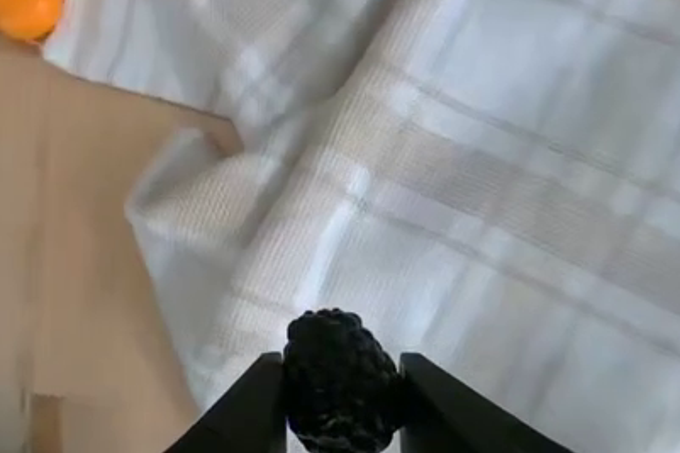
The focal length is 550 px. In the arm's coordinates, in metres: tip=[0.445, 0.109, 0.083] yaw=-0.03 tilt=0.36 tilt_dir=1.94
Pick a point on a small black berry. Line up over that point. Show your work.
Small black berry: pixel (340, 382)
Where the gripper would land: (349, 376)
Error right in the image: about -0.001 m
Error up in the image: about 0.001 m
Image right, in the arm's axes = (cos(yaw), sin(yaw)) = (cos(-0.03), sin(-0.03)) = (1.000, -0.030)
Image up, in the arm's axes = (-sin(yaw), cos(yaw)) = (0.030, 1.000)
Move = error right * image right + error up * image up = -0.001 * (1.000, -0.030) + 0.001 * (0.030, 1.000) = (-0.001, 0.001) m
Target = tip + move = (0.445, 0.109) + (-0.001, 0.001) = (0.444, 0.110) m
Length of the move = sqrt((-0.001)^2 + 0.001^2) = 0.001 m
Lined up to begin with (within 0.02 m)? 0.001 < 0.02, so yes
